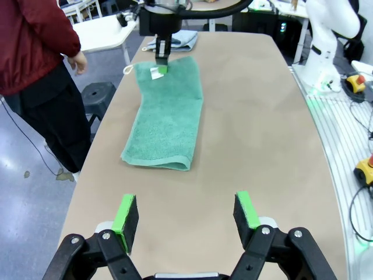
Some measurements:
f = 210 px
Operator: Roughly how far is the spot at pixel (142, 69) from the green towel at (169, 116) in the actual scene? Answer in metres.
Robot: 0.147
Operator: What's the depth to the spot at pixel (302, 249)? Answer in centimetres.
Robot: 7.9
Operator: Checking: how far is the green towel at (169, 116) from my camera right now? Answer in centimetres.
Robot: 55.3
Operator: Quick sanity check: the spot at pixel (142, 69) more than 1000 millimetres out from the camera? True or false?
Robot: false
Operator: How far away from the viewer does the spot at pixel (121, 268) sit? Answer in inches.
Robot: 2.9
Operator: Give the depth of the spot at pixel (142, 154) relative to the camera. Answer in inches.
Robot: 19.1
